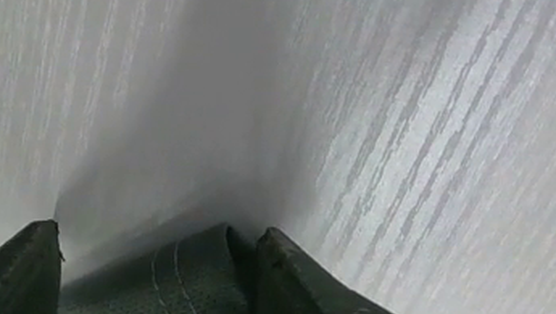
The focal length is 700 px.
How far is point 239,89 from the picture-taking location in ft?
0.45

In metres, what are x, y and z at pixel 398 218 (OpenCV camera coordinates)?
(0.024, 0.013, 0.153)

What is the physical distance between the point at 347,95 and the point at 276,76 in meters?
0.01

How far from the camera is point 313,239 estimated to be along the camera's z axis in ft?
0.51

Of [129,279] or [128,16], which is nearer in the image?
[128,16]

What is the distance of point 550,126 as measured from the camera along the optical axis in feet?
0.48

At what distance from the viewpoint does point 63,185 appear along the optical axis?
145mm

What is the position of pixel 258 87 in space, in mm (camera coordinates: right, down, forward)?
(-4, -13, 137)

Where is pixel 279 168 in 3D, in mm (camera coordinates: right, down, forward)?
(0, 2, 146)

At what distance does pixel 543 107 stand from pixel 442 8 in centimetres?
2.9

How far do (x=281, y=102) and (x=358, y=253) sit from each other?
4.0cm

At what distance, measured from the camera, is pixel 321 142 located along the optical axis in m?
0.14

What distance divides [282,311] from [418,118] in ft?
0.17

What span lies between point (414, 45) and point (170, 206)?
2.32 inches

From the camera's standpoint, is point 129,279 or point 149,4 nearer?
point 149,4

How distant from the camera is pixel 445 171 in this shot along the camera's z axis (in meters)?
0.15

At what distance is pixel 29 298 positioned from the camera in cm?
11.0

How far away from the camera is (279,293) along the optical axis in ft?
0.38

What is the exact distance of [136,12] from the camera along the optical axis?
0.422 feet

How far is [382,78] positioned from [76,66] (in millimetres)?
59
